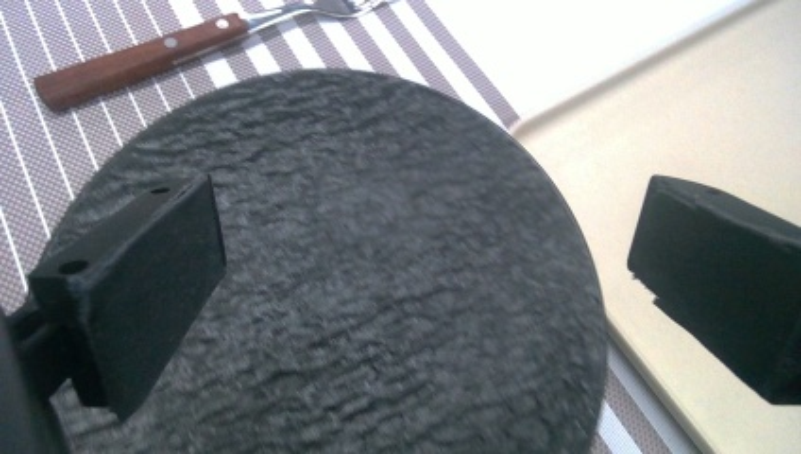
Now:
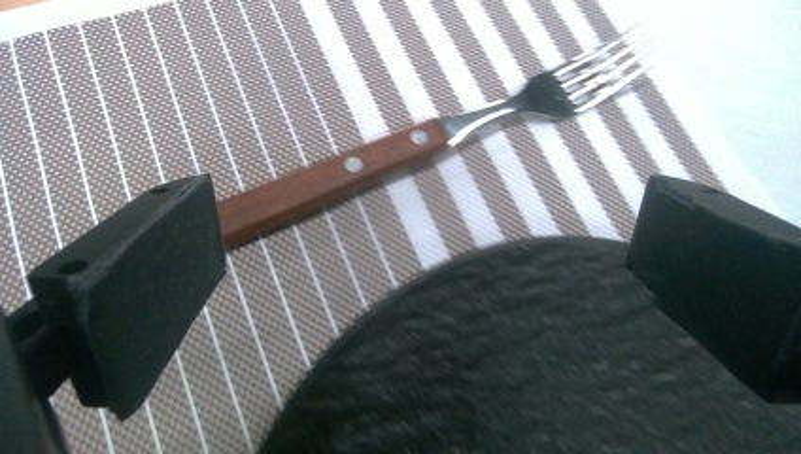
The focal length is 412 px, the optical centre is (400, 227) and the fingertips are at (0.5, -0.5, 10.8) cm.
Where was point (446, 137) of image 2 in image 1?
[246, 26]
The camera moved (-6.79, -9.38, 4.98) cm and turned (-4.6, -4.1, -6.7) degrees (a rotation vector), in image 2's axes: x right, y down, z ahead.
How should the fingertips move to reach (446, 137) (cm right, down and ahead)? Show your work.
Match in image 1: (246, 26)
Lens distortion: small
Corrected for the turn = (246, 26) rotated by (4.6, 4.1, 6.7) degrees = (299, -27)
Disparity in y = -27 - 137 = -164 px
Pixels from centre = -27 - 227 = -254 px
Depth = (focal length * move down - pixels from centre * move ahead) / disparity = (412 * (-9.38) - (-254) * 4.98) / (-164) = (-3864.56 - (-1264.92)) / (-164) = -2599.64 / (-164) = 15.9 cm
Right of the camera = (x - centre x) * depth / focal length = (446 - 400) * 15.9 / 412 = 1.8 cm
Down from the camera = (y - centre y) * depth / focal length = (137 - 227) * 15.9 / 412 = -3.5 cm
Offset = (right, down, depth) - fingertips = (1.8, -3.5, 15.9) - (0.5, -0.5, 10.8) = (1.3, -3.0, 5.1) cm
If I closed now, would that point be between the fingertips? no
